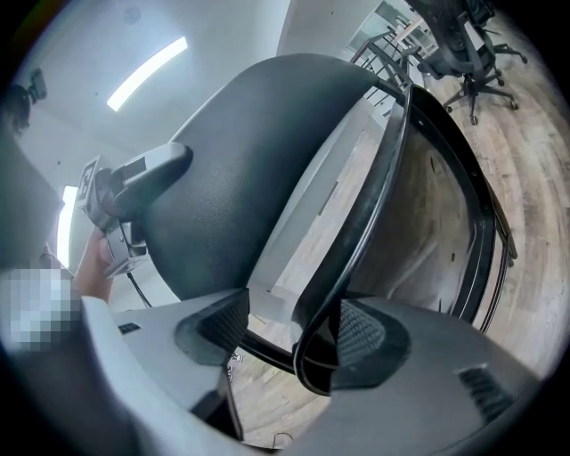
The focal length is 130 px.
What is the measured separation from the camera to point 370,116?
248 mm

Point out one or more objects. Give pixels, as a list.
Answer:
- backrest (240, 177)
